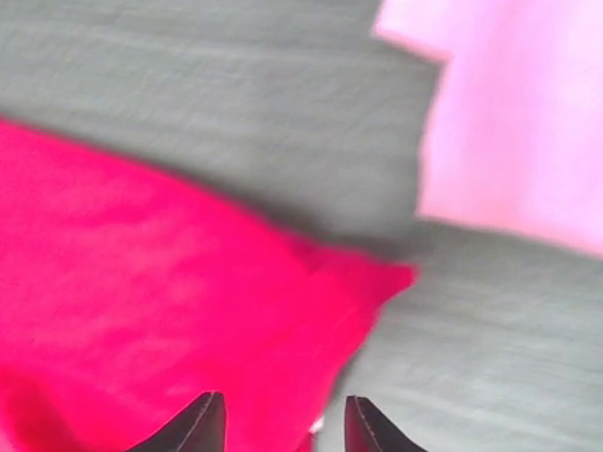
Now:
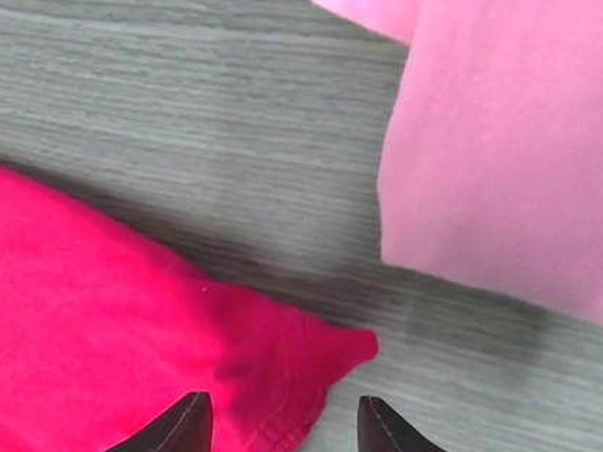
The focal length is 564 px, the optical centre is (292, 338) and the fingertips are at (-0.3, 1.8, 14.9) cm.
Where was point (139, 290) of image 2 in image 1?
[218, 248]
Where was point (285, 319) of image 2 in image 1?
[339, 265]
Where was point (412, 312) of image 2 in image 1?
[450, 247]
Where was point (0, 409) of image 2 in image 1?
[77, 363]
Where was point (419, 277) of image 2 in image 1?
[456, 226]
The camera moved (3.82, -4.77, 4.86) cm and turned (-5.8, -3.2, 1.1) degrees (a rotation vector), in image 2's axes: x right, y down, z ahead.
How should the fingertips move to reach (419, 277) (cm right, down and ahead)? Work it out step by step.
Same point in image 1: (456, 226)
Lens distortion: small
Corrected for the turn = (456, 226) rotated by (5.8, 3.2, -1.1) degrees = (493, 159)
Parallax in y = 159 - 277 = -118 px
Pixels from centre = 159 - 338 = -179 px
Depth = (focal length * move down - pixels from centre * move ahead) / parallax = (564 * (-4.77) - (-179) * 4.86) / (-118) = (-2690.28 - (-869.94)) / (-118) = -1820.34 / (-118) = 15.4 cm
Right of the camera = (x - centre x) * depth / focal length = (419 - 292) * 15.4 / 564 = 3.5 cm
Down from the camera = (y - centre y) * depth / focal length = (277 - 338) * 15.4 / 564 = -1.7 cm
Offset = (right, down, depth) - fingertips = (3.5, -1.7, 15.4) - (-0.3, 1.8, 14.9) = (3.8, -3.5, 0.5) cm
Is that point where the fingertips would close? no
